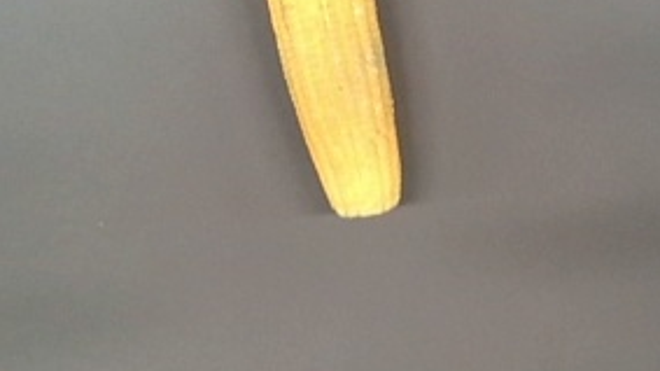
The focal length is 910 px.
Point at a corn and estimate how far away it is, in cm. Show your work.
Pixel: (330, 89)
Endpoints: (283, 70), (383, 49)
Span in the image = sqrt((383 - 283)^2 + (70 - 49)^2) = 102 px
Physical span: about 4.9 cm
Distance from the camera = focal length * physical span / span in the image = 910 * 4.9 / 102 = 43.7 cm
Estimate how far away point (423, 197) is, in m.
0.49
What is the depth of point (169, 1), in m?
0.46
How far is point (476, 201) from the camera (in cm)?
49.0
